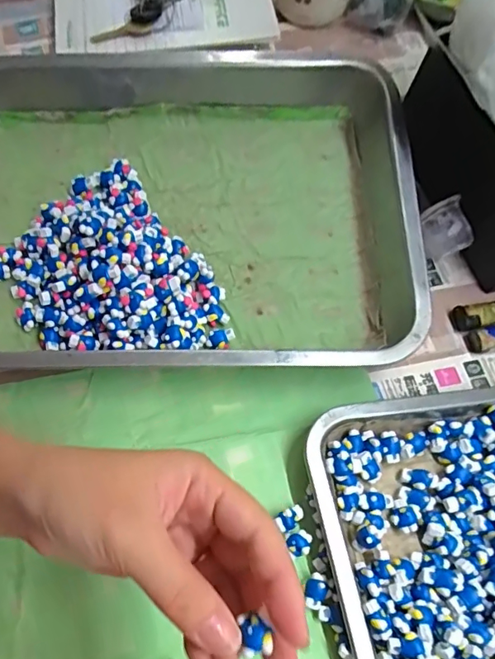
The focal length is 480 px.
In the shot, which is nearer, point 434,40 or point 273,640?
point 273,640

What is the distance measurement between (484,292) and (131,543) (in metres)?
0.379

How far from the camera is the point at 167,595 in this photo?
0.156 meters

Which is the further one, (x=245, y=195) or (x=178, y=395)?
(x=245, y=195)

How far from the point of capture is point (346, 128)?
0.487 metres

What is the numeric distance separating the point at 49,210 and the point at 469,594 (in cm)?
39.5

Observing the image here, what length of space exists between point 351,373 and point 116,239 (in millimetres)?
198

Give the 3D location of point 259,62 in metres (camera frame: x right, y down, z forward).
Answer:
(-0.003, -0.206, 0.472)

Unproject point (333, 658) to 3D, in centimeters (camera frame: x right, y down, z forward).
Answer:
(5.3, 20.3, 27.0)

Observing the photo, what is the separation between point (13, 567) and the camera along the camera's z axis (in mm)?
257

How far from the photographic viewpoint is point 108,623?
9.90 inches

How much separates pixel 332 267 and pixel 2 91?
0.316 m

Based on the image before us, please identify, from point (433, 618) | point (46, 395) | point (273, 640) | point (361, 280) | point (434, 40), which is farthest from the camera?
point (434, 40)

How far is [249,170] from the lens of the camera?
466 millimetres

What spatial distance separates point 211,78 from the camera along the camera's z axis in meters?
0.464

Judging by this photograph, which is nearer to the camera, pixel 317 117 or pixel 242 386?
pixel 242 386

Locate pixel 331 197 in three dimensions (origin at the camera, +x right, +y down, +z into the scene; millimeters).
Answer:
(60, -97, 462)

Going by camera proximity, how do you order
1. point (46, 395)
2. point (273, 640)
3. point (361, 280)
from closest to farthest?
point (273, 640)
point (46, 395)
point (361, 280)

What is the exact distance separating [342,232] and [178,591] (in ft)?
1.133

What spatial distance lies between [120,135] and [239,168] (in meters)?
0.108

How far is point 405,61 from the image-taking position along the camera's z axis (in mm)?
534

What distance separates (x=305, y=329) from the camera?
405 mm

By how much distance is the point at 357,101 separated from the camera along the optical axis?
0.480 metres
